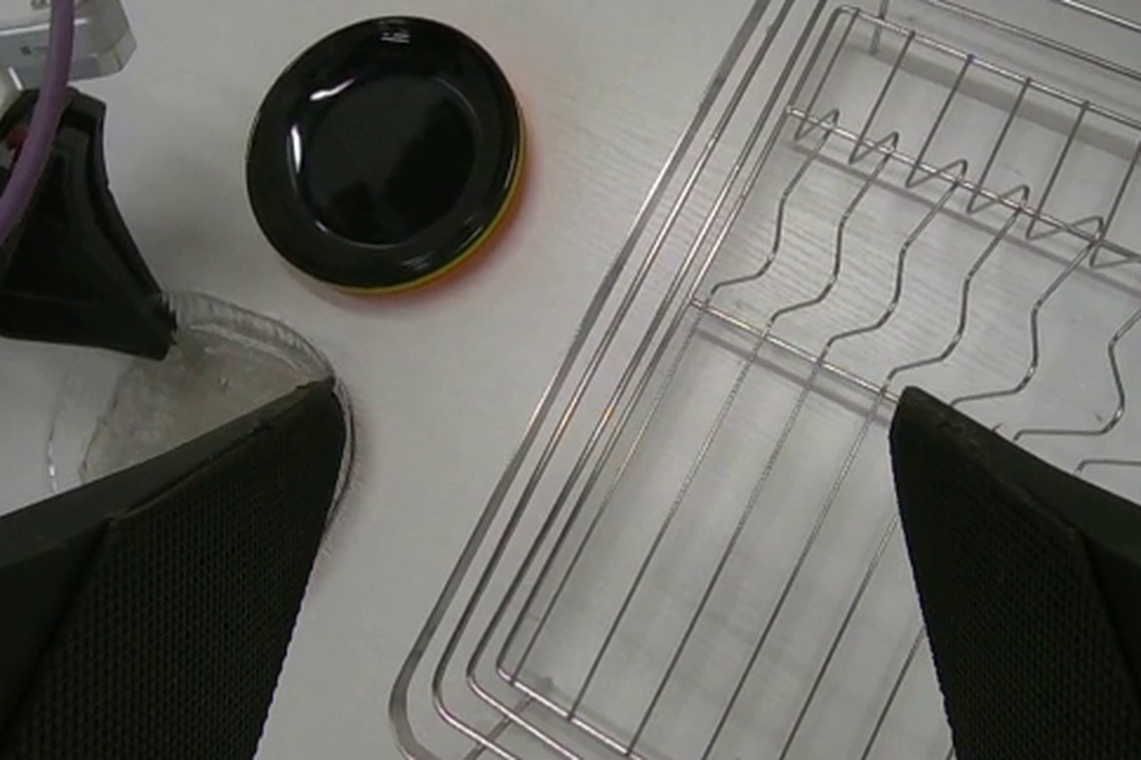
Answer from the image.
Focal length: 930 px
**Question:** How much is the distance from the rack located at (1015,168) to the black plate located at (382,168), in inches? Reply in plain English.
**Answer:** That's roughly 12.9in.

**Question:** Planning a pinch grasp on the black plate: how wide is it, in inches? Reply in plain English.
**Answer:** I'd estimate 5.9in.

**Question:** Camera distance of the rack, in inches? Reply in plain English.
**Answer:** Its depth is about 18.0in.

